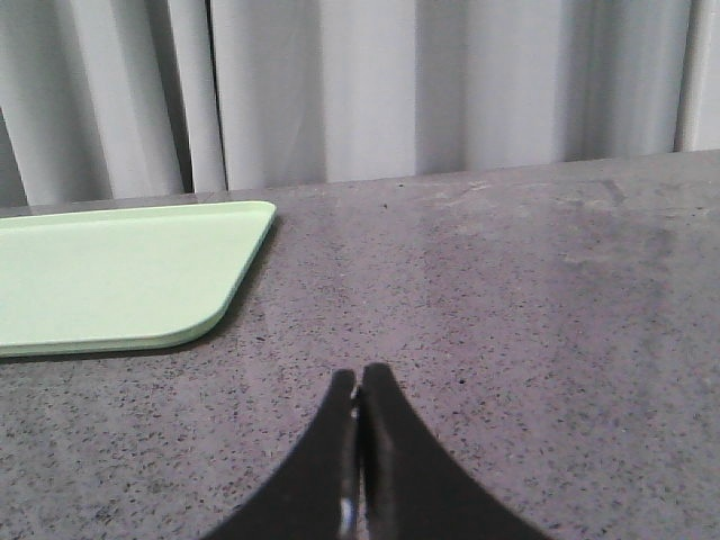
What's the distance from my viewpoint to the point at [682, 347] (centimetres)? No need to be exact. Its depth is about 29cm.
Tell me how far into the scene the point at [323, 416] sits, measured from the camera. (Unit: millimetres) About 91mm.
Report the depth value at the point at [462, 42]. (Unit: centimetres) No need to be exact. Roughly 61cm.
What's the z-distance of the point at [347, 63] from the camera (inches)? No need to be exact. Its depth is about 25in.
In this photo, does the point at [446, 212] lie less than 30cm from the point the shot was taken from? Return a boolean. false
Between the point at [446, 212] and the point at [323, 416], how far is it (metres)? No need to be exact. Looks like 0.45m.
